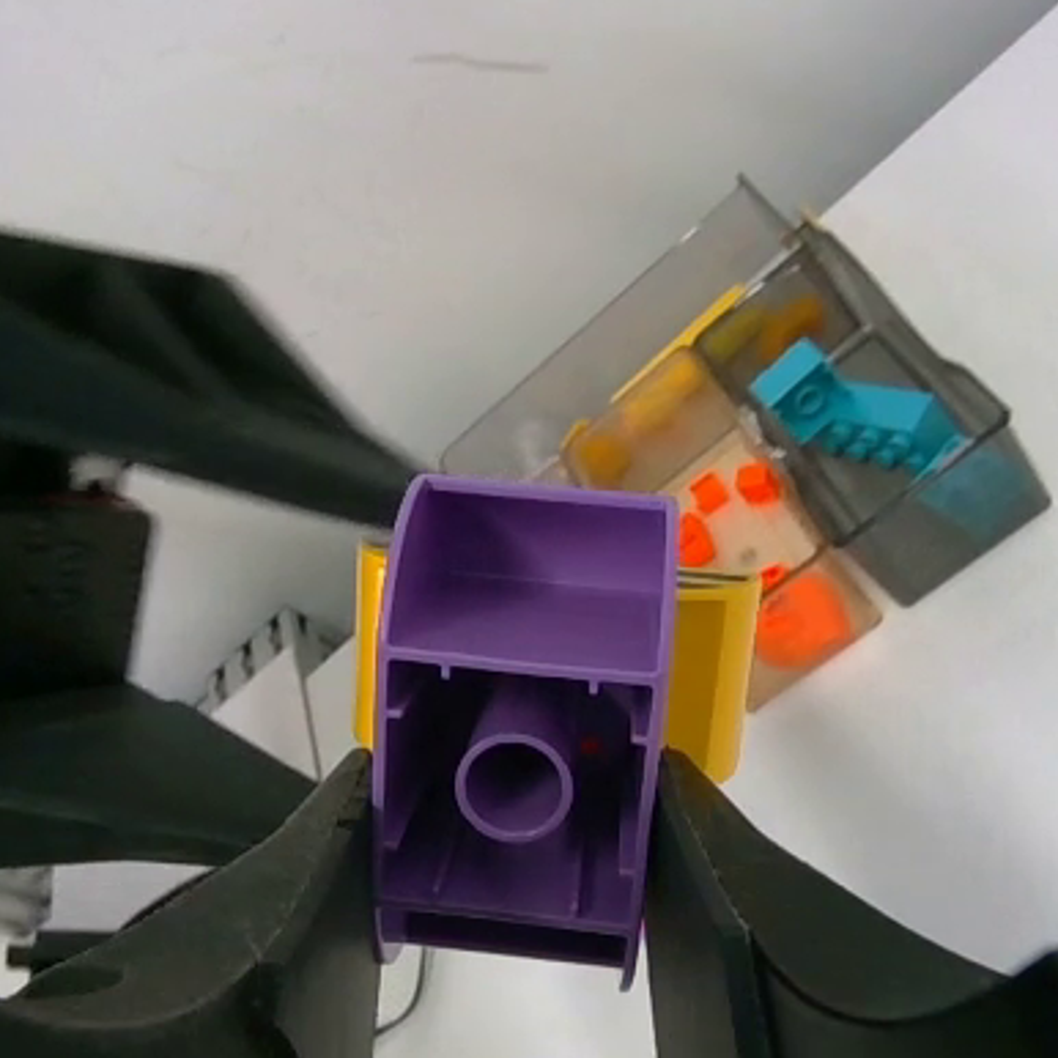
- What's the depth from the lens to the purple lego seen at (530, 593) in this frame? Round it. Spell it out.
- fourteen centimetres
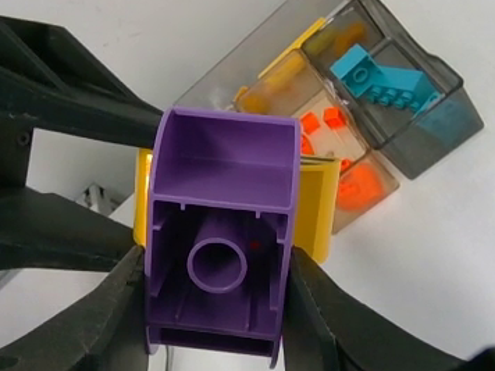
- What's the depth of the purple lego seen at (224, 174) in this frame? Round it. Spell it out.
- thirteen centimetres
